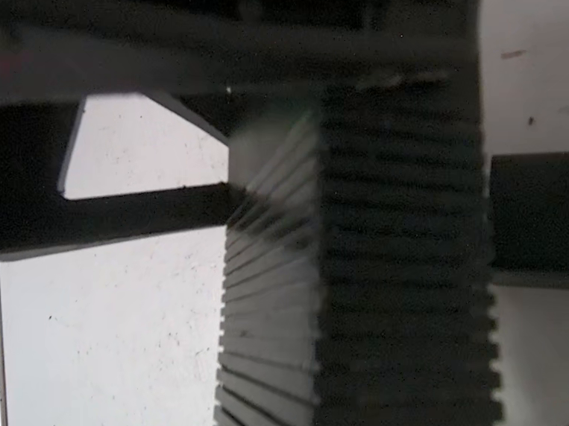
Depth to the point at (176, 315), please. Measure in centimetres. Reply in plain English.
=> 23 centimeters, roughly.
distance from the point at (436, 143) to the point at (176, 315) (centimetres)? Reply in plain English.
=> roughly 18 centimeters
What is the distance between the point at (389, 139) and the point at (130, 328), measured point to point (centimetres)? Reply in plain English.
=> I'd say 20 centimeters.
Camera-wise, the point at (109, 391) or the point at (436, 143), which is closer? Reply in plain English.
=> That would be the point at (436, 143).
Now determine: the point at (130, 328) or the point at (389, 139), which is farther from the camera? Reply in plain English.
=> The point at (130, 328) sits farther back.
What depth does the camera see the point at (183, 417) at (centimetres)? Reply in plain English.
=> Roughly 21 centimeters from the viewpoint.
